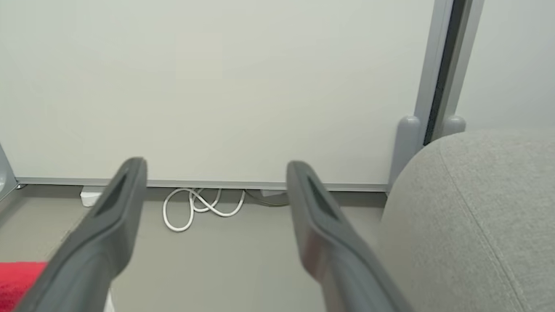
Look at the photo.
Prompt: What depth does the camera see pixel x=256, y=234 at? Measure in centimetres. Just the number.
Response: 78.3

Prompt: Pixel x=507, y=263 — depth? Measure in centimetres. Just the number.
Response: 28.5

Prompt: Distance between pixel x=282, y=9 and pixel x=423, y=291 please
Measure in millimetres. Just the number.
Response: 483

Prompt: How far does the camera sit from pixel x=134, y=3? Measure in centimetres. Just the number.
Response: 61.0

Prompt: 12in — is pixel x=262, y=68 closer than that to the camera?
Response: no

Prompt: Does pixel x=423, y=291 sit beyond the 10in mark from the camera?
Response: yes

